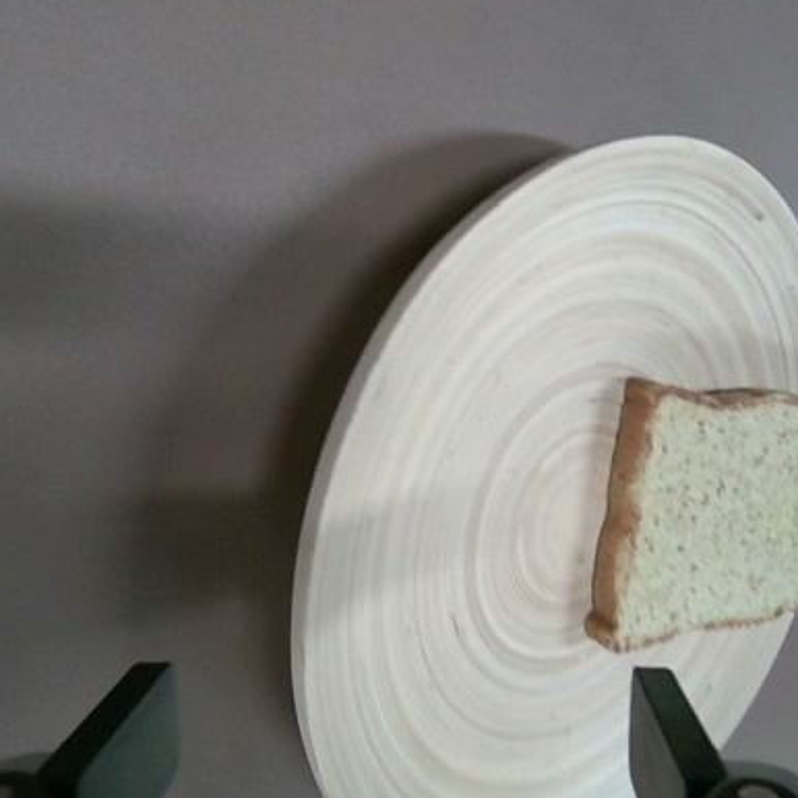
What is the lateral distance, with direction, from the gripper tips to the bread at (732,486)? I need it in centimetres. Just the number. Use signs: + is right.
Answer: 13.5
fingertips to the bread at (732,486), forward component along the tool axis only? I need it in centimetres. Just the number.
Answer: 19.6
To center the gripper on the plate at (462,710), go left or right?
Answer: right
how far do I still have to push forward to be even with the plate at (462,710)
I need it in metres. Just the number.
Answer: 0.138
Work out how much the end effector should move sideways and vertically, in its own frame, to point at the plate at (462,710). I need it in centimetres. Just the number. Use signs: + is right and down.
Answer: 1.3, 6.4
